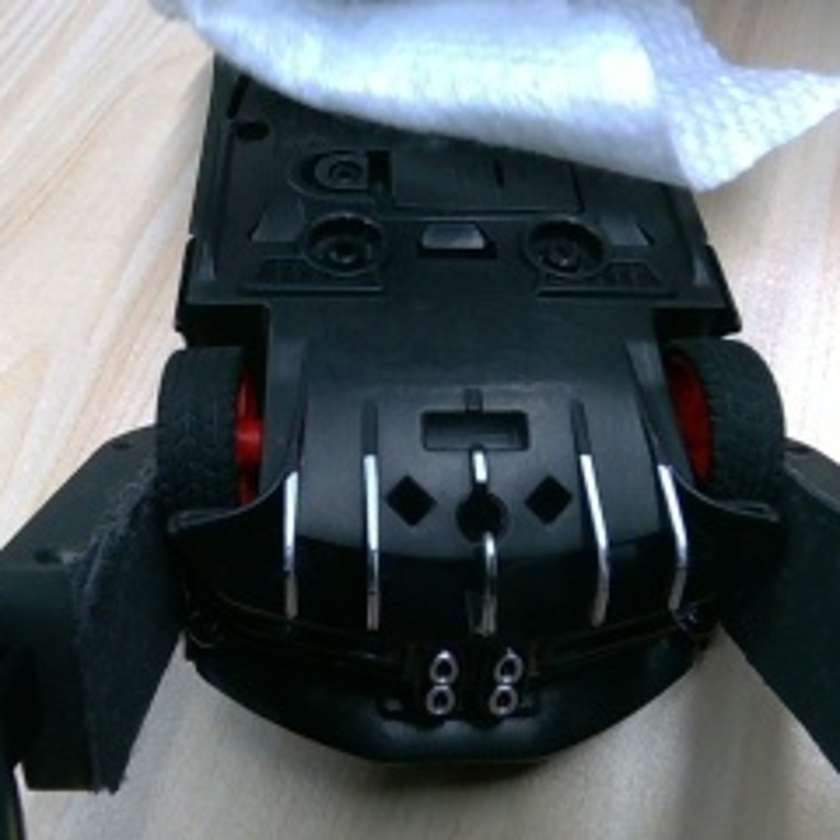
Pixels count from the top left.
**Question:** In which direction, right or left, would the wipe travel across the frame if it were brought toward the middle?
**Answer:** Left.

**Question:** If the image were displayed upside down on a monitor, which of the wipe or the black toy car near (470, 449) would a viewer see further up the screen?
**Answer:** The black toy car.

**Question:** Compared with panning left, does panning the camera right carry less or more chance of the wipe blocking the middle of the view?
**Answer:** More.

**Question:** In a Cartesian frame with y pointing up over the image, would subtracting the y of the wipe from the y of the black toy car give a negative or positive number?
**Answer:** Negative.

